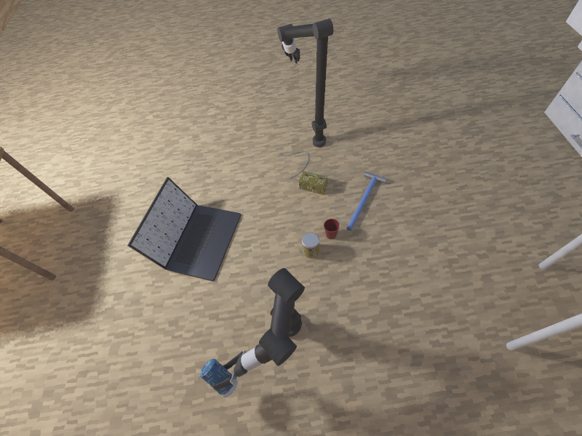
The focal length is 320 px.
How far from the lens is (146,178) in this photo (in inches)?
68.90

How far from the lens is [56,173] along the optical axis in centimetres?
183.1

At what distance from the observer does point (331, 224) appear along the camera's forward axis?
144.1cm

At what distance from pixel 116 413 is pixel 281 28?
163.6cm

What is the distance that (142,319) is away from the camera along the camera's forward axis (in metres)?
1.341

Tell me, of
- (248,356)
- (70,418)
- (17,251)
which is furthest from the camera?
(17,251)

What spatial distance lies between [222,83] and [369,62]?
3.199 feet

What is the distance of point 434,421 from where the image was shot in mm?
1070

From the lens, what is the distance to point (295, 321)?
1.152m

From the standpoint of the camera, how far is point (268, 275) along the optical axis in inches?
54.90

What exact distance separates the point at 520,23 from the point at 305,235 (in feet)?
7.249

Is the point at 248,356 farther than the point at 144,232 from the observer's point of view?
No

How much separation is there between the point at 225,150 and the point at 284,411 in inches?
51.28

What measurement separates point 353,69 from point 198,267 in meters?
1.581

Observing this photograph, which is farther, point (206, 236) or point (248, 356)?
point (206, 236)

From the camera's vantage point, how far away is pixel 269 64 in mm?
2195

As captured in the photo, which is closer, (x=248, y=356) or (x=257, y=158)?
(x=248, y=356)

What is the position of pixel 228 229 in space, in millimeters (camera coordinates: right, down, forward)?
(-294, 53, 1520)

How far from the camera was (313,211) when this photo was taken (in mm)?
1543

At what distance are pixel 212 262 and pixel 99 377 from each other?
23.68 inches

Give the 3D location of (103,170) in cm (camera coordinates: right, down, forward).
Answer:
(-105.4, -26.8, 181.0)

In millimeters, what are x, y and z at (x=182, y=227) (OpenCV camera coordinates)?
(-515, 47, 1523)

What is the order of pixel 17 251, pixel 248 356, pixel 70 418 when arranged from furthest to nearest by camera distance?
pixel 17 251, pixel 70 418, pixel 248 356
